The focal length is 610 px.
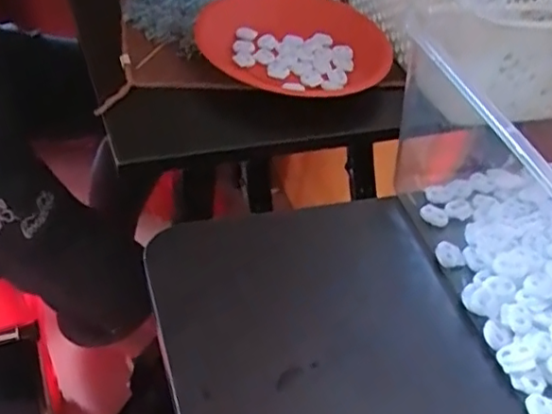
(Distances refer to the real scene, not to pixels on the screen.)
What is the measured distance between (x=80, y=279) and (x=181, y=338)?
484 mm

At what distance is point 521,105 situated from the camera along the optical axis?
602 millimetres

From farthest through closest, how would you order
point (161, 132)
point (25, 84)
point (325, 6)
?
point (25, 84) > point (325, 6) > point (161, 132)

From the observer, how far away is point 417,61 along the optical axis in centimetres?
46.1

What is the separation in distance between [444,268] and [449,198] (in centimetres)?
7.9

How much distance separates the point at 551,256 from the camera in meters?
0.44

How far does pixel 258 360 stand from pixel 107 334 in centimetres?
59.8

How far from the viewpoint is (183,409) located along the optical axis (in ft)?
1.12

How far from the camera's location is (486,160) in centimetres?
55.2

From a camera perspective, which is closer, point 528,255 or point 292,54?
point 528,255

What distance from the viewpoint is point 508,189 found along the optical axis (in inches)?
20.35

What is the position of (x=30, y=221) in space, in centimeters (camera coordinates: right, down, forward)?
(-29.7, 1.8, 73.8)

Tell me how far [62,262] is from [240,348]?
477mm

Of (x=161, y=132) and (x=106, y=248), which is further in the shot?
(x=106, y=248)

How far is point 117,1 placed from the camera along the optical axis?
2.603ft

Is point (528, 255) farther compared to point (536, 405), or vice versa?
point (528, 255)

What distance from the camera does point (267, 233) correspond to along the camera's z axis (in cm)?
43.8

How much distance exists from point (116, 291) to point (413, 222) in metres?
0.50

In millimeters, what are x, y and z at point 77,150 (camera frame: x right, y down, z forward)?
(-365, -104, 1121)

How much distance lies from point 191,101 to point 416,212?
0.796 feet

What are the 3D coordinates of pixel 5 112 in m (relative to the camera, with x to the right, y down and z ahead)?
(-0.404, -0.142, 0.905)

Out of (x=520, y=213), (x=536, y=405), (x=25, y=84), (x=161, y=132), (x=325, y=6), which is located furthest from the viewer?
(x=25, y=84)

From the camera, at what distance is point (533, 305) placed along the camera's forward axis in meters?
0.41
